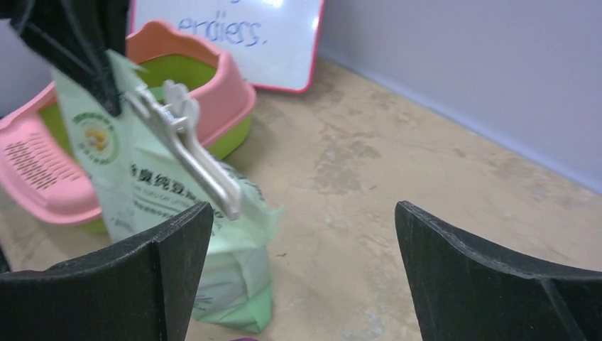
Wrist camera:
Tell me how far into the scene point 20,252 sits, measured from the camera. about 424 mm
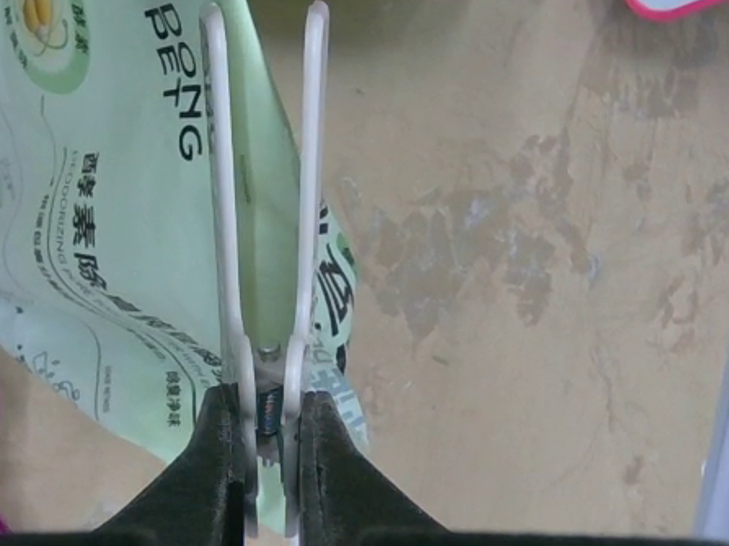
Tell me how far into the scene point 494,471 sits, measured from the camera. about 495 mm
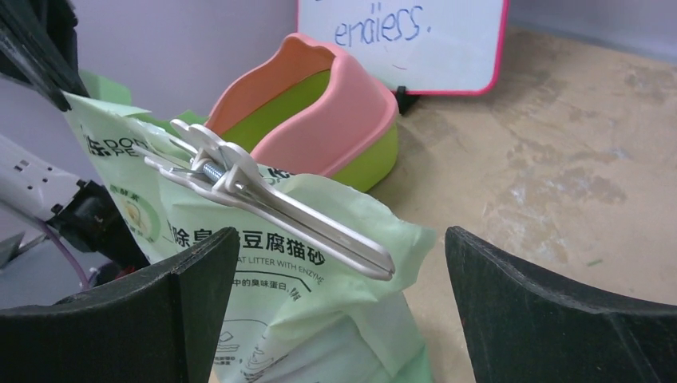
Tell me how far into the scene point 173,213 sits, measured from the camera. about 180 mm
